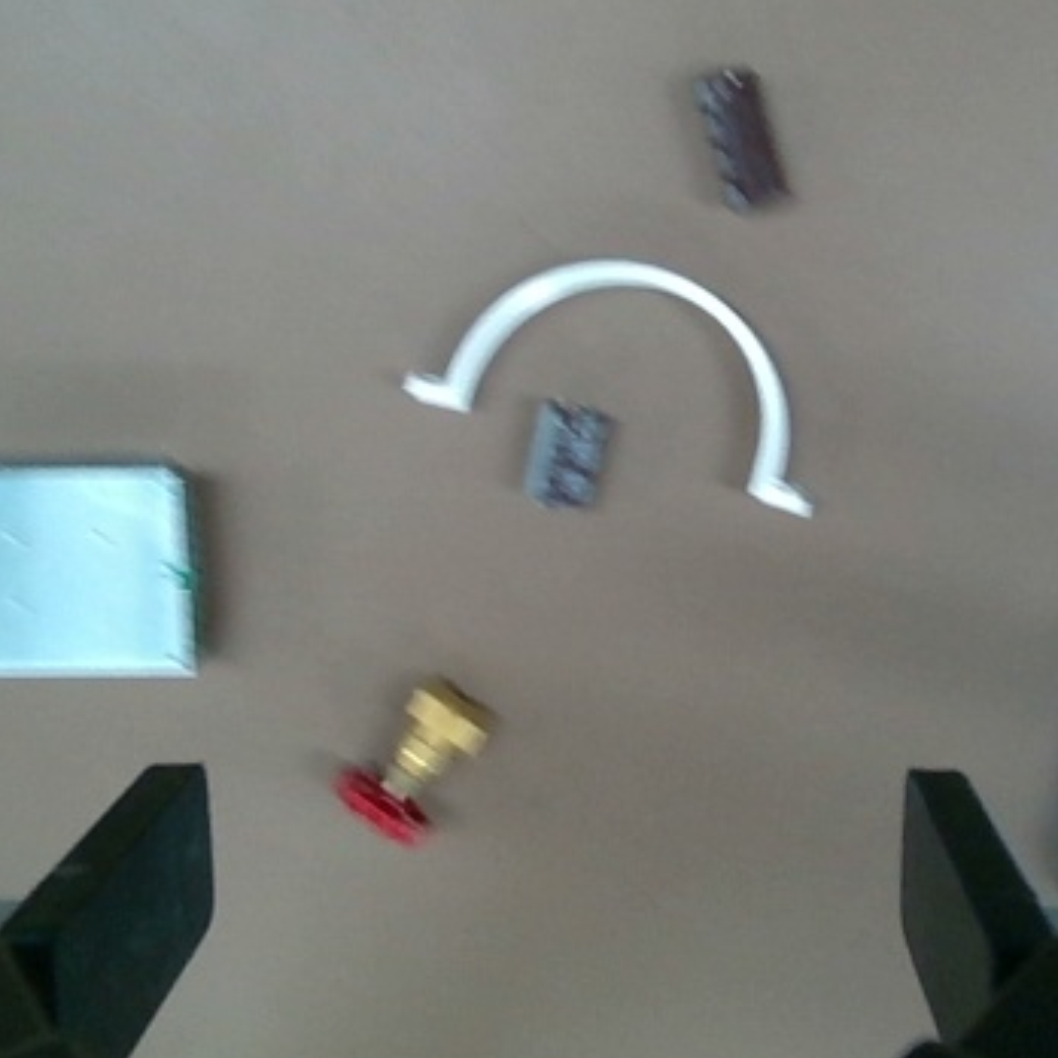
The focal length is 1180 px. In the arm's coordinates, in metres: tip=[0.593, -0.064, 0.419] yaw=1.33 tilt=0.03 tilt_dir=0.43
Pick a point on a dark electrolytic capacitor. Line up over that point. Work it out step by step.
Dark electrolytic capacitor: at (731, 92)
Spot straight below the gripper: (591, 421)
Gap right in the image ≈ 0.068 m
Gap up in the image ≈ 0.153 m
Image right, in the arm's axes = (cos(yaw), sin(yaw)) = (cos(1.33), sin(1.33)) = (0.238, 0.971)
Image up, in the arm's axes = (-sin(yaw), cos(yaw)) = (-0.971, 0.238)
Move = gap right × image right + gap up × image up = 0.068 × (0.238, 0.971) + 0.153 × (-0.971, 0.238) = (-0.132, 0.102) m
Target = tip + move = (0.593, -0.064) + (-0.132, 0.102) = (0.461, 0.038) m
Length of the move = √((-0.132)² + 0.102²) = 0.167 m
Lined up before moving (within 0.02 m)? 0.167 ≥ 0.02, so no
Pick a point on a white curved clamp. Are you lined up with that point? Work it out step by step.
White curved clamp: at (448, 390)
Spot straight below the gripper: (591, 421)
Gap right in the image ≈ -0.068 m
Gap up in the image ≈ 0.016 m
Image right, in the arm's axes = (cos(yaw), sin(yaw)) = (cos(1.33), sin(1.33)) = (0.238, 0.971)
Image up, in the arm's axes = (-sin(yaw), cos(yaw)) = (-0.971, 0.238)
Move = gap right × image right + gap up × image up = -0.068 × (0.238, 0.971) + 0.016 × (-0.971, 0.238) = (-0.032, -0.062) m
Target = tip + move = (0.593, -0.064) + (-0.032, -0.062) = (0.561, -0.126) m
Length of the move = √((-0.032)² + (-0.062)²) = 0.070 m
Lined up (within 0.02 m)? 0.070 ≥ 0.02, so no
